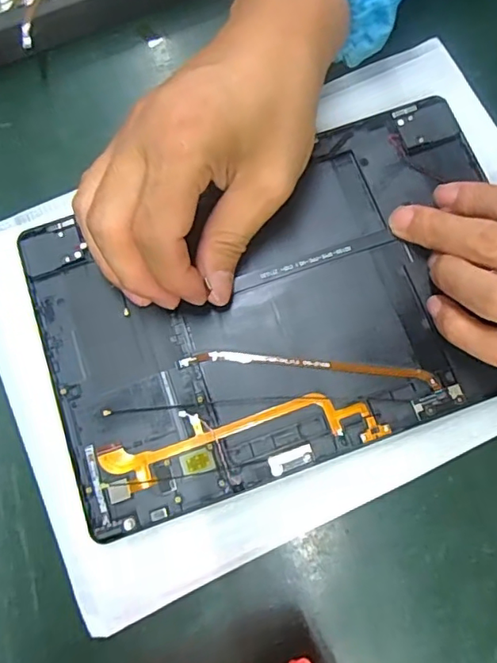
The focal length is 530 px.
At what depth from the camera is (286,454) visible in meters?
0.244

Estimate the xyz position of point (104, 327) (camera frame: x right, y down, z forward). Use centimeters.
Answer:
(-7.0, -0.2, 26.2)

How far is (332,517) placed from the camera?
9.33 inches

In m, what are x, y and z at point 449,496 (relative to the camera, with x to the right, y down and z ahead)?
(0.090, 0.074, 0.241)

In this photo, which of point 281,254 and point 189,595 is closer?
point 189,595

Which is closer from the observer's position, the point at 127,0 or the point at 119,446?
the point at 119,446

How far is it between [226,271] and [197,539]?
0.392ft

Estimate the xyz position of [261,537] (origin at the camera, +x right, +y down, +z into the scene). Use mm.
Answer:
(6, 89, 236)

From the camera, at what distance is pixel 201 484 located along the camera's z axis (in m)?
0.244

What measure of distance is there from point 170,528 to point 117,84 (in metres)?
0.235

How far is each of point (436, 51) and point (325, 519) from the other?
0.253 metres

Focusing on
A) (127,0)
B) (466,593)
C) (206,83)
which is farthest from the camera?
(127,0)

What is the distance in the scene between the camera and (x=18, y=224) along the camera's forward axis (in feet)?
0.900

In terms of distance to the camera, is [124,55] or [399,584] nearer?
[399,584]

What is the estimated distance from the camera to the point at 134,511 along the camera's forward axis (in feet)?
0.793

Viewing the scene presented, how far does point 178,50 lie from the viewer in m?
0.298

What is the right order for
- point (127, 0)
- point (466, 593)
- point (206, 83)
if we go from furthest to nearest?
1. point (127, 0)
2. point (466, 593)
3. point (206, 83)

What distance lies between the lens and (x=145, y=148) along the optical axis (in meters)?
0.211

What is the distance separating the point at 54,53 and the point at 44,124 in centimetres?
4.2

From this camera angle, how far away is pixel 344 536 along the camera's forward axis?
23.7 centimetres

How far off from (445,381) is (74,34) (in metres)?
0.272

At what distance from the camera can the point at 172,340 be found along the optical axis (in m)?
0.258

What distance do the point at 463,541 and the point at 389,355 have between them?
0.086 meters
